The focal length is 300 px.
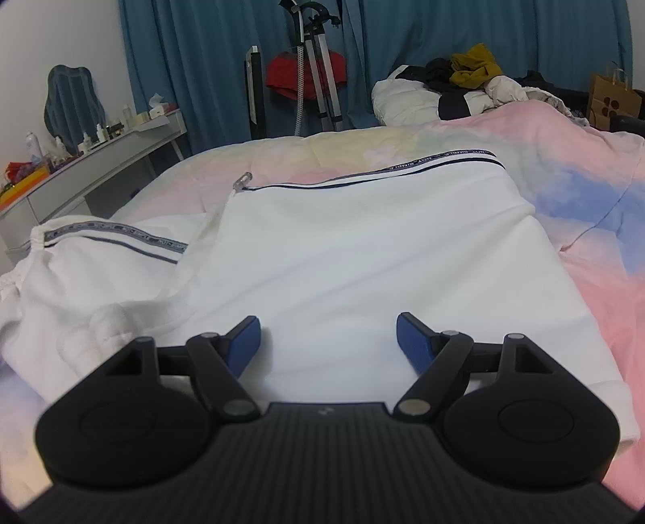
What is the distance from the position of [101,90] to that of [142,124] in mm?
548

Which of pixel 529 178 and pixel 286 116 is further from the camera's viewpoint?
pixel 286 116

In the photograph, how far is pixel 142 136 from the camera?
1248 millimetres

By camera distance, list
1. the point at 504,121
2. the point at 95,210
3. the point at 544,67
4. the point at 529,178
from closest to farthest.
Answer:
the point at 529,178 < the point at 504,121 < the point at 544,67 < the point at 95,210

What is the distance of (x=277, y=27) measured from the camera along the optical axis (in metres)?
1.24

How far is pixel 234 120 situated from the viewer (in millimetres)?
1597

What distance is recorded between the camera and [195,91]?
4.936 feet

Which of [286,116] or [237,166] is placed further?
[286,116]

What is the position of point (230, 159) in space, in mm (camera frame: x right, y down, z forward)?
(-179, -169, 510)

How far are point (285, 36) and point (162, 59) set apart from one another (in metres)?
0.84

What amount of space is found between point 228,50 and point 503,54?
1.49m

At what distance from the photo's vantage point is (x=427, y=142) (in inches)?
18.33

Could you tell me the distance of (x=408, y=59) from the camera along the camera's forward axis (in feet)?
4.12

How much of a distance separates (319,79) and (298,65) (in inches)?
7.28

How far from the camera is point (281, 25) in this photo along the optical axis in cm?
123.3

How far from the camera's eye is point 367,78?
1348 mm

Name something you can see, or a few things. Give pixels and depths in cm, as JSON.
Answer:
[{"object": "bed", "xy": [585, 210], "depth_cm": 24.8}]

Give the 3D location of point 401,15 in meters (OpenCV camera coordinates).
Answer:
(0.358, -1.166, 1.112)
